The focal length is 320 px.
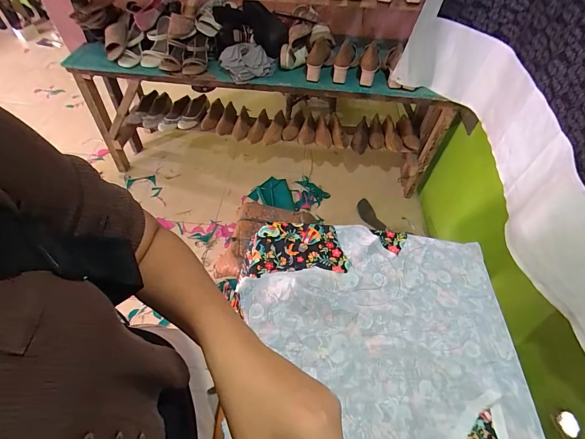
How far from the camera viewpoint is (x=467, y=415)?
1.569 ft

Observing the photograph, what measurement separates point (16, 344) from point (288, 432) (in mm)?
154

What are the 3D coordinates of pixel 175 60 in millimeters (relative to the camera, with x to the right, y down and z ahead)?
(-440, -600, 1189)

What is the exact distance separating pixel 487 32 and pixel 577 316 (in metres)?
0.871

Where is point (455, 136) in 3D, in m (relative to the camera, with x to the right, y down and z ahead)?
(0.647, -0.330, 1.248)

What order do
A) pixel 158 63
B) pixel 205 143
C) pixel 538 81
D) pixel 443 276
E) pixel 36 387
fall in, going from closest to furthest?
pixel 36 387, pixel 443 276, pixel 538 81, pixel 158 63, pixel 205 143

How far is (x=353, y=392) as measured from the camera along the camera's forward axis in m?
0.497

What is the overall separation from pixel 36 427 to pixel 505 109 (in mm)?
1218

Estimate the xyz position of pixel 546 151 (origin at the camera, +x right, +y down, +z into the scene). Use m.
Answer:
(0.606, -0.163, 0.750)

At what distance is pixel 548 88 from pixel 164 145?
1.691 metres

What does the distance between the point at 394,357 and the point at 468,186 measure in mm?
978

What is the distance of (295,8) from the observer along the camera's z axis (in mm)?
1159

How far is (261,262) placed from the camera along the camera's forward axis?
2.029 ft

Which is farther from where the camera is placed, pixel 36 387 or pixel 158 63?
pixel 158 63

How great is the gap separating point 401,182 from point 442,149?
0.335m

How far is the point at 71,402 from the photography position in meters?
0.187

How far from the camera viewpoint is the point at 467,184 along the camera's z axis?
4.127 feet

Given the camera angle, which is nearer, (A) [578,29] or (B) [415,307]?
(B) [415,307]

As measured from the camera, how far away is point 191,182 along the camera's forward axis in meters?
1.722

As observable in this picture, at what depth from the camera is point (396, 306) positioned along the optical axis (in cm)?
58.7

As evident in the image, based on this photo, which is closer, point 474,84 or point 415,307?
point 415,307

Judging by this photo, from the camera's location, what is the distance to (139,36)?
1210 mm

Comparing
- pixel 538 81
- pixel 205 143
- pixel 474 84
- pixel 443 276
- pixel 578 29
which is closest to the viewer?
pixel 443 276
